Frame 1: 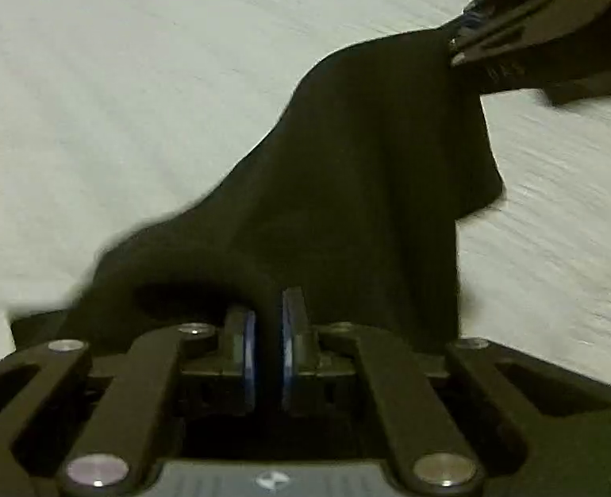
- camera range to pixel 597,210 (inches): 21.0
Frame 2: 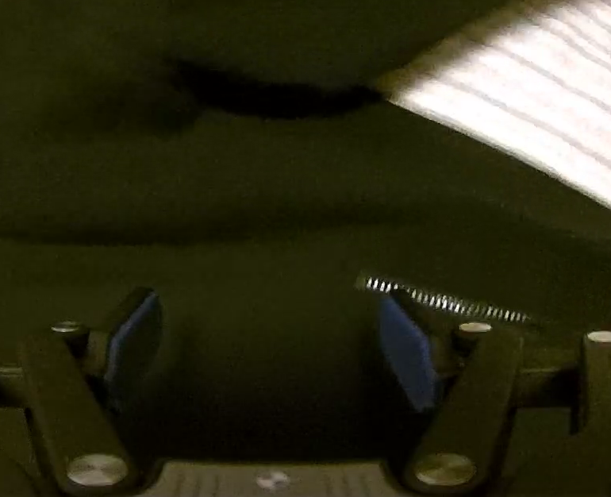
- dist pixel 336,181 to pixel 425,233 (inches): 1.7
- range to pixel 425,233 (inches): 9.6
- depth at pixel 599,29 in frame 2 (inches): 12.1
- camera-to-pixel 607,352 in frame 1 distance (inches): 16.3
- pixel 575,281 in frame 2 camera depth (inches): 9.7
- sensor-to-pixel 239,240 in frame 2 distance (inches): 9.3
